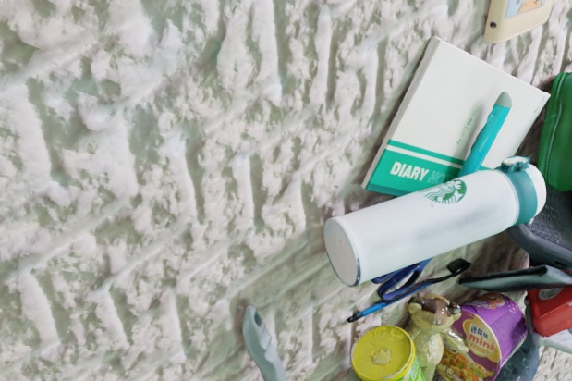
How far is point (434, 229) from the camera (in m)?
0.781
